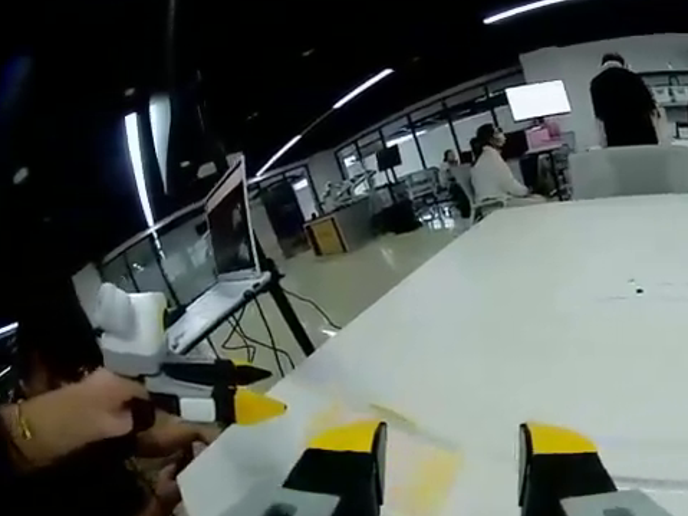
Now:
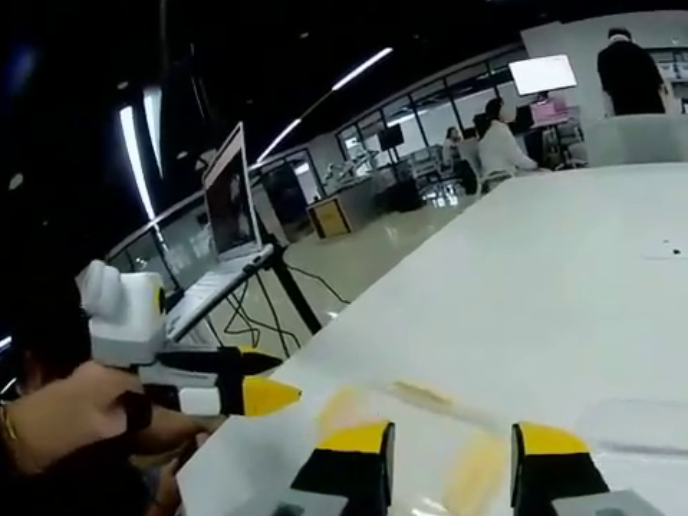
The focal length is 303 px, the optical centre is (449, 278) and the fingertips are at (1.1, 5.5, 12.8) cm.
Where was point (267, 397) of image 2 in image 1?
[256, 408]
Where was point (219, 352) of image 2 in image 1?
[215, 364]
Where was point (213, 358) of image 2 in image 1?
[209, 369]
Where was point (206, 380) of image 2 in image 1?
[203, 391]
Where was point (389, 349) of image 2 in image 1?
[374, 375]
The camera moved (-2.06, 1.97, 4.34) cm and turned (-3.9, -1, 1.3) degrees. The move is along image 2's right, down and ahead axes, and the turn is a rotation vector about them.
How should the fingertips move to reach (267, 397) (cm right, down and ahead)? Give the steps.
Match in image 1: (256, 408)
Lens distortion: too large to triangulate
Depth ≈ 17.9 cm
Right of the camera ≈ -13.2 cm
Down from the camera ≈ 8.6 cm
From the fingertips = (right, down, depth) - fingertips = (-13.2, 8.6, 17.9) - (1.1, 5.5, 12.8) = (-14.3, 3.1, 5.1) cm
Would closing now pinch that exact spot? no
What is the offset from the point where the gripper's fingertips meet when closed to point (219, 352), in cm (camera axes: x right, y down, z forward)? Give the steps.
Match in image 1: (215, 364)
Lens distortion: too large to triangulate
Depth ≈ 21.7 cm
Right of the camera ≈ -21.5 cm
Down from the camera ≈ 7.0 cm
From the fingertips = (right, down, depth) - fingertips = (-21.5, 7.0, 21.7) - (1.1, 5.5, 12.8) = (-22.6, 1.5, 8.9) cm
Would closing now pinch that exact spot? no
